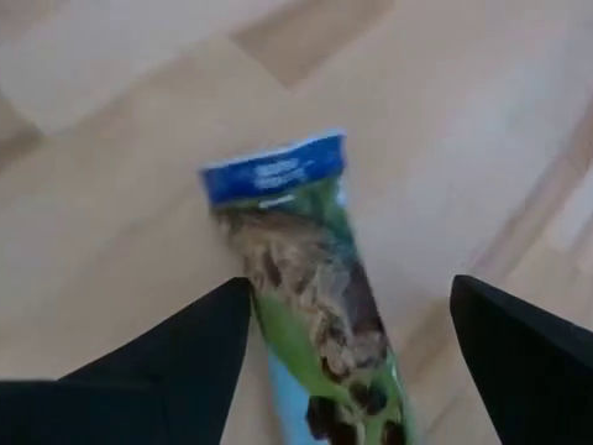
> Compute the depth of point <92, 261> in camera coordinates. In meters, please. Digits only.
0.119
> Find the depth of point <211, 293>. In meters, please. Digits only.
0.095
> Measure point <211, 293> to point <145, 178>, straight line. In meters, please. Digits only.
0.053
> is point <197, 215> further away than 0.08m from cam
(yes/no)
Yes
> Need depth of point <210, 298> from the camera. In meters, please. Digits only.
0.092
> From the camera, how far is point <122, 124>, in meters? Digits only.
0.134
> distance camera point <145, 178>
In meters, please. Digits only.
0.128
